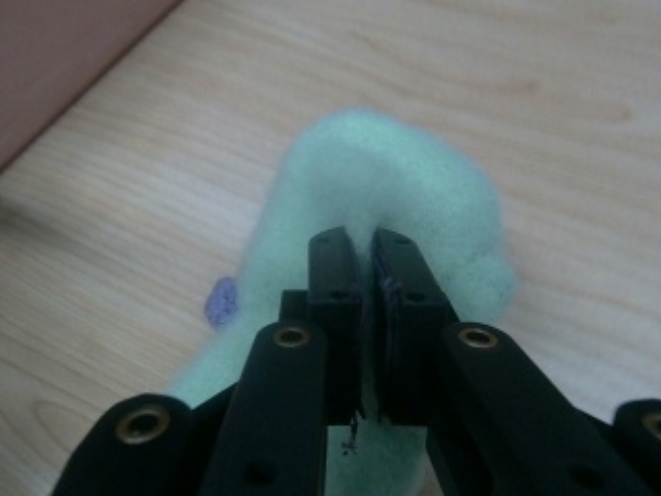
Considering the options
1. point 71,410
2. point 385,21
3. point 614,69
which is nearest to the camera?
point 71,410

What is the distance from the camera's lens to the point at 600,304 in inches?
6.54

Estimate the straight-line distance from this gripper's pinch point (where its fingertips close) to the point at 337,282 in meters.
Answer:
0.04

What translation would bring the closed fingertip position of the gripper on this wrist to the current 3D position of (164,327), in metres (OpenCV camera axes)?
(-0.067, 0.024, 0.055)

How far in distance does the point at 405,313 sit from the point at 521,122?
0.17 m

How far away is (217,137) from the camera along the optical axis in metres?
0.21

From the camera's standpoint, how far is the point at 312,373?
5.7 cm

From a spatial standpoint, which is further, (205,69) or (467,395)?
(205,69)

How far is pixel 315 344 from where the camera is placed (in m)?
0.06

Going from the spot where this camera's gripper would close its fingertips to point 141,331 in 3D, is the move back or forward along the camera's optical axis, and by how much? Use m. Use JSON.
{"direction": "forward", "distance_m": 0.055}

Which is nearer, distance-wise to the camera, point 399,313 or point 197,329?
point 399,313

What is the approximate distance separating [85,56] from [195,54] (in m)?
0.05

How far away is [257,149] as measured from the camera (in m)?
0.21

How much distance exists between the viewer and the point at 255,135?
211 millimetres

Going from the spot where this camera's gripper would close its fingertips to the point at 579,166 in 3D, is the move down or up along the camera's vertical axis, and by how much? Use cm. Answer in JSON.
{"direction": "up", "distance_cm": 4.1}

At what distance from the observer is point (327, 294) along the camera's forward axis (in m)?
0.07

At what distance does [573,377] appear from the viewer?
154mm

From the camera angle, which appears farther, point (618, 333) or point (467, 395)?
point (618, 333)

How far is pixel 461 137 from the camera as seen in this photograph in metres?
0.20

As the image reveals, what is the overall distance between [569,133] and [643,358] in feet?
0.33

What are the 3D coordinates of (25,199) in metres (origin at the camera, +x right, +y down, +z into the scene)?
(-0.139, -0.022, 0.198)

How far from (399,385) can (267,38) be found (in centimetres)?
22.4

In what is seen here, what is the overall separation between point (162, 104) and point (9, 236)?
0.09 m

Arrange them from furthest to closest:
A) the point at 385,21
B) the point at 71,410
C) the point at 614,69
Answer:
the point at 385,21 > the point at 614,69 > the point at 71,410

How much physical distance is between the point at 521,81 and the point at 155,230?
0.18m

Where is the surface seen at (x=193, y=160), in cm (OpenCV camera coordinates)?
(-6.4, -4.1, 20.5)

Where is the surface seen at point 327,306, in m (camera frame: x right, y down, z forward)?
(-0.001, 0.009, 0.069)
